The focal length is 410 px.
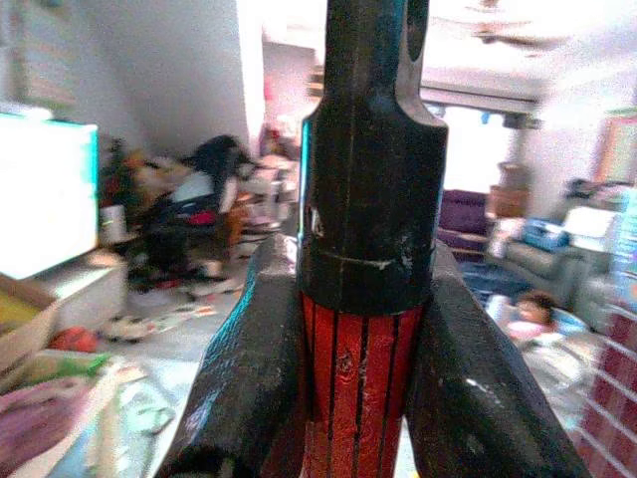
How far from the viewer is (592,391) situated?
588 millimetres

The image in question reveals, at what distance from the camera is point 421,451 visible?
6.2 cm

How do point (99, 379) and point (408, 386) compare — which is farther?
point (99, 379)

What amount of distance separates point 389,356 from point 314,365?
13 mm

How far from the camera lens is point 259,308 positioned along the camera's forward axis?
0.068 meters

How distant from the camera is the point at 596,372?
0.585m

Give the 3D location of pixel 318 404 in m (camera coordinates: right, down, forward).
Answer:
(-0.001, 0.029, 0.070)

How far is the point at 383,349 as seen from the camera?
0.220 ft

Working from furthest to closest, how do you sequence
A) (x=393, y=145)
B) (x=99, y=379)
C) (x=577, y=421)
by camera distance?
(x=99, y=379) → (x=577, y=421) → (x=393, y=145)

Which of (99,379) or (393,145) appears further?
(99,379)

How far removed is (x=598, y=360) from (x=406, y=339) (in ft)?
2.179

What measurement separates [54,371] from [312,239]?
3.912 ft

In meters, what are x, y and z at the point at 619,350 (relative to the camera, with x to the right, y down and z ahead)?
(0.405, 0.157, 0.551)

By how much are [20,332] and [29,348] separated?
7.6 centimetres

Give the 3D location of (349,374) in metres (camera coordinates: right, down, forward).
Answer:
(0.005, 0.023, 0.068)

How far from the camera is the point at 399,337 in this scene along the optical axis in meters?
0.067

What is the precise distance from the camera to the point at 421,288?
0.217ft

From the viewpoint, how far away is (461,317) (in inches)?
2.46

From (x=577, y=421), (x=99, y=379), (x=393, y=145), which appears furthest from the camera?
(x=99, y=379)

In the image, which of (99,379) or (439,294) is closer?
(439,294)

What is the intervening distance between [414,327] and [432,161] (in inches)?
1.09

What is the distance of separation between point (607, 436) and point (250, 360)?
2.260 feet

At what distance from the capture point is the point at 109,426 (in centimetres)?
107.0
